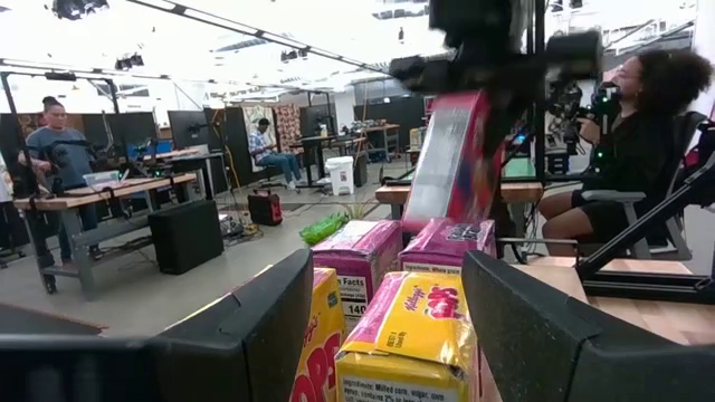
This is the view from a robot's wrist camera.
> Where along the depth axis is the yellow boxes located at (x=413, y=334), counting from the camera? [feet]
The yellow boxes located at (x=413, y=334) lies at roughly 0.4 ft from the camera.
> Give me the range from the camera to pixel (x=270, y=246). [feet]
Pixel (x=270, y=246) lies at roughly 13.3 ft from the camera.
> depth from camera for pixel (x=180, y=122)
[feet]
The distance between the lens and pixel (x=180, y=122) is 15.3 ft.
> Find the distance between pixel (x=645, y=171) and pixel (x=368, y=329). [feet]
The straight-line distance between pixel (x=645, y=171) and pixel (x=368, y=329) is 5.9 ft.
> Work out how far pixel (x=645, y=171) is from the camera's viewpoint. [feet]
Seen from the camera, pixel (x=645, y=171) lies at a depth of 4.8 ft.
